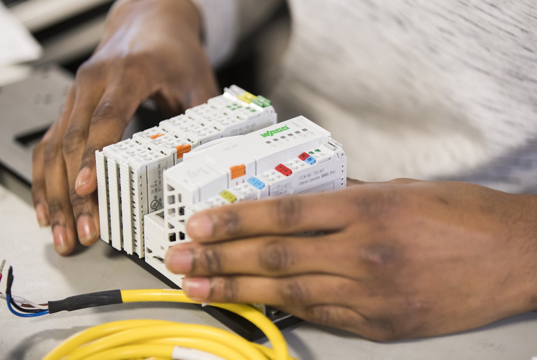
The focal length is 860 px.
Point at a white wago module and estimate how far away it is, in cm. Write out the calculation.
Pixel: (244, 177)
Endpoints: (145, 222), (330, 139)
Apparent span = √((330 - 145)² + (222 - 139)²) = 203 px
True span ≈ 9.1 cm
Depth = focal length · true span / apparent span = 860 · 9.1 / 203 = 38.6 cm
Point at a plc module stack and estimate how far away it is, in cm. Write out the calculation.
Pixel: (209, 177)
Endpoints: (100, 216), (330, 134)
Apparent span = √((330 - 100)² + (216 - 134)²) = 244 px
True span ≈ 11.3 cm
Depth = focal length · true span / apparent span = 860 · 11.3 / 244 = 39.8 cm
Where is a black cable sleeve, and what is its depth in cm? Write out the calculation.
Pixel: (86, 301)
Endpoints: (48, 307), (121, 295)
Apparent span = √((121 - 48)² + (307 - 295)²) = 74 px
True span ≈ 3.4 cm
Depth = focal length · true span / apparent span = 860 · 3.4 / 74 = 39.5 cm
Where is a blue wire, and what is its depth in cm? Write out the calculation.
Pixel: (21, 314)
Endpoints: (6, 300), (47, 313)
Apparent span = √((47 - 6)² + (313 - 300)²) = 43 px
True span ≈ 2.0 cm
Depth = focal length · true span / apparent span = 860 · 2.0 / 43 = 40.0 cm
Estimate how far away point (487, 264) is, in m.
0.378
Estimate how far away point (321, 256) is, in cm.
36.1
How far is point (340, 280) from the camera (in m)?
0.368
